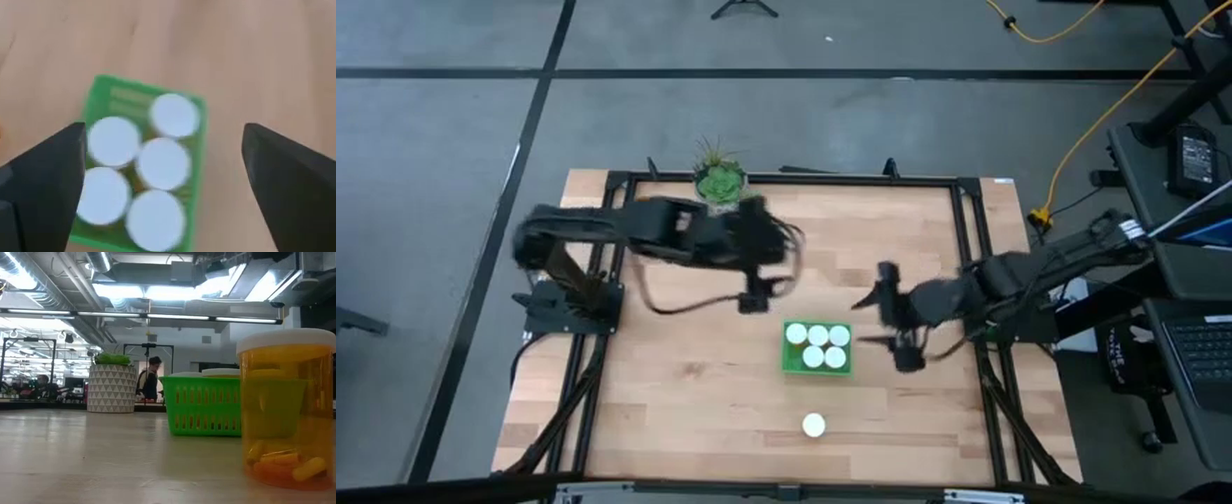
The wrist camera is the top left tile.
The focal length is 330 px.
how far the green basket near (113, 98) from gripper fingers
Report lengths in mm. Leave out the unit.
215
